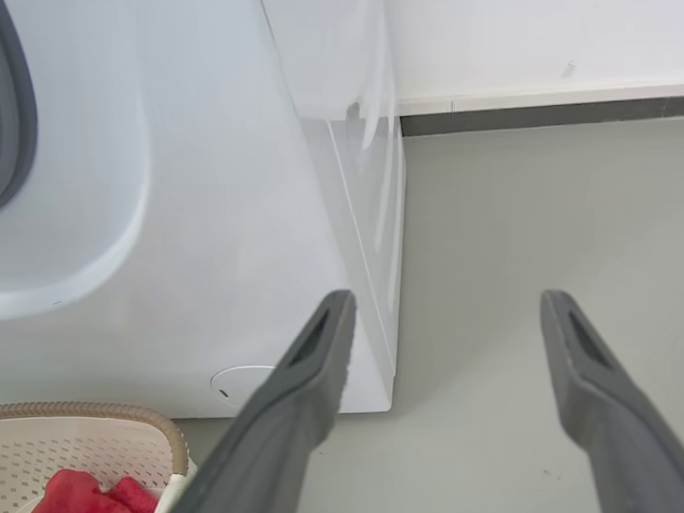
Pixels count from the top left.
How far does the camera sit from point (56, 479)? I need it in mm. approximately 496 millimetres
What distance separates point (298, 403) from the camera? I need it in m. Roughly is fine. approximately 0.08 metres
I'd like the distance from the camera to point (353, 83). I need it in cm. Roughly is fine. approximately 42 centimetres
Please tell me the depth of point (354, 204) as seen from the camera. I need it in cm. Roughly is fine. approximately 39 centimetres
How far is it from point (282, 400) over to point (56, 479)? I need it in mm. approximately 527 millimetres
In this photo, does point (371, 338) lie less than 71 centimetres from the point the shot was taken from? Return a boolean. true
